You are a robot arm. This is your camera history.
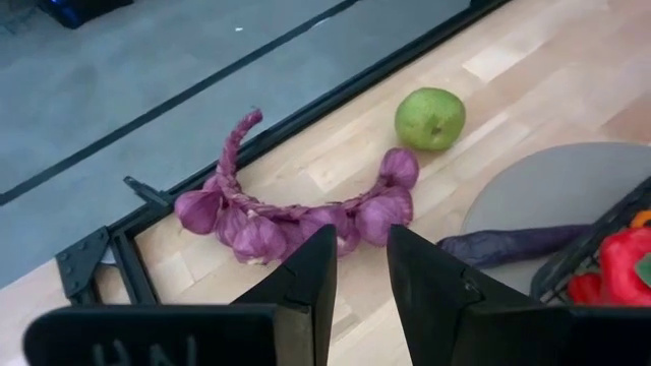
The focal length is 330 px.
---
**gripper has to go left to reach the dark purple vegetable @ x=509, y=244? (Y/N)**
N

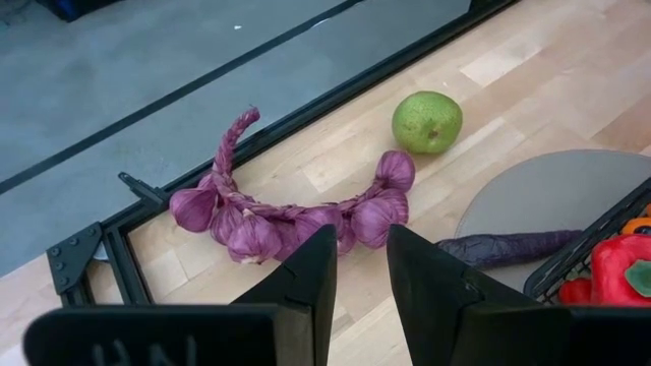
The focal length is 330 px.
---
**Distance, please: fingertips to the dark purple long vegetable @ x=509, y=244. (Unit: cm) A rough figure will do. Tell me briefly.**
I'd put it at 28 centimetres.

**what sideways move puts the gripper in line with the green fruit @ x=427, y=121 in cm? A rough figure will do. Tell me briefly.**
My estimate is 10 centimetres to the right.

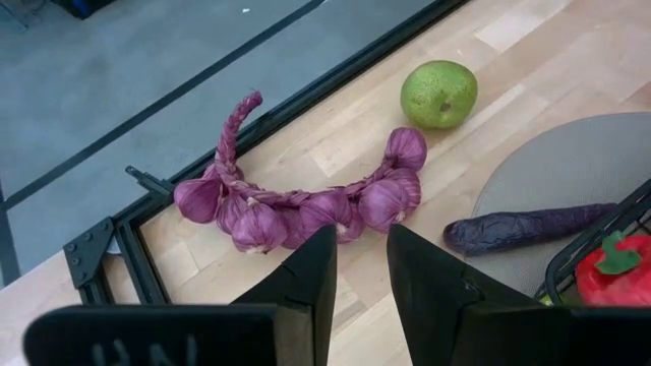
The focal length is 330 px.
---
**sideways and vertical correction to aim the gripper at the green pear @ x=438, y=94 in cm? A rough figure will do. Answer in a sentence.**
The move is 10 centimetres to the right and 3 centimetres up.

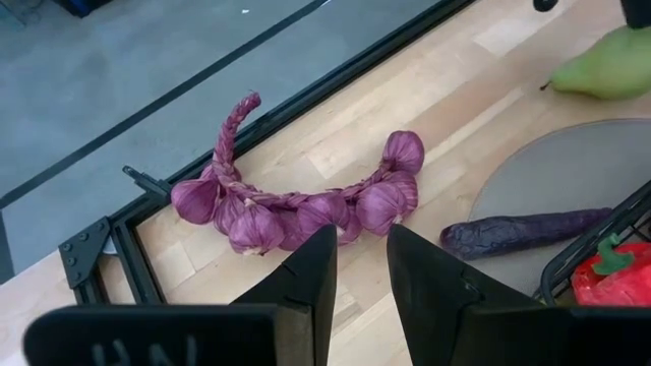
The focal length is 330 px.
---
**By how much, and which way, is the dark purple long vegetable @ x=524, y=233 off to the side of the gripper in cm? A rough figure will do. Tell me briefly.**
Something like 17 centimetres to the right.

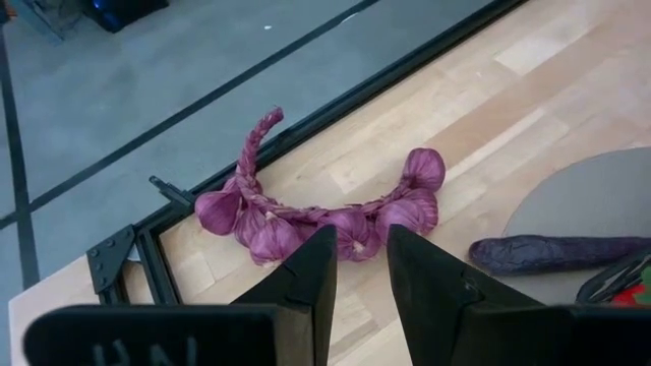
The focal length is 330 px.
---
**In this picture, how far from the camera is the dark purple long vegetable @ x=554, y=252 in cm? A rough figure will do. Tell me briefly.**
It's about 30 centimetres away.

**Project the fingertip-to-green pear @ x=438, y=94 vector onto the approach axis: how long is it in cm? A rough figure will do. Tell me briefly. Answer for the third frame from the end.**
Estimated 26 centimetres.

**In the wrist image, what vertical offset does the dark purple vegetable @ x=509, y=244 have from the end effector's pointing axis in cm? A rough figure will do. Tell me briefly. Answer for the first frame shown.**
Go 11 centimetres down.

